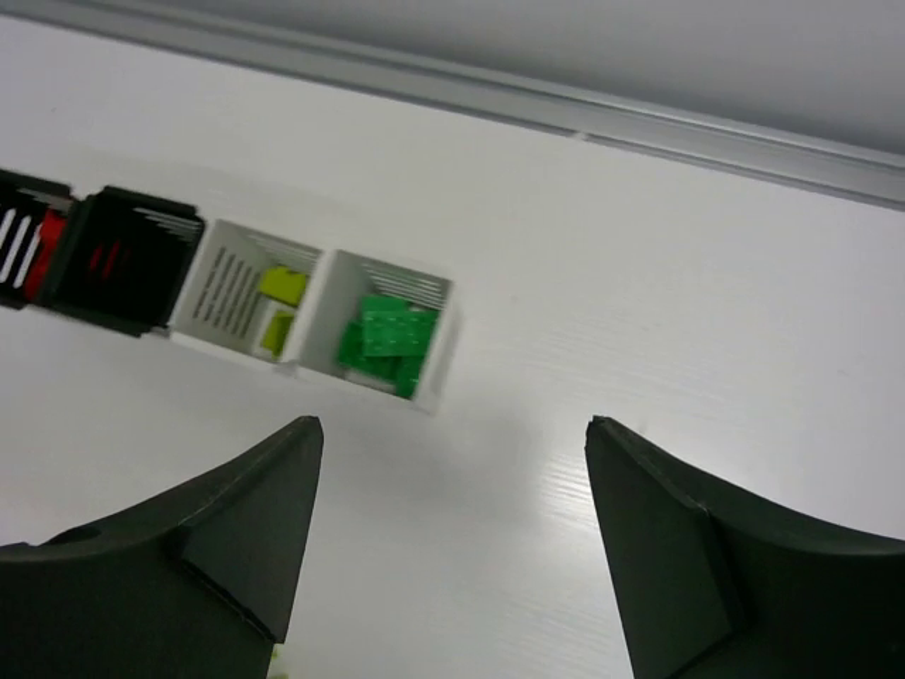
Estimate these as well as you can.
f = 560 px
To tap the yellow-green lego at (284, 286) on the edge nearest to the gripper, which edge should the gripper aim for, left or right as seen by the camera? -> Right.
Swiping the yellow-green lego at (284, 286) toward the gripper: left or right, from the camera's view? -> Right.
If you kept only the pixel columns with index below width / 2, would the part of the white container at (221, 317) still be visible? -> Yes.
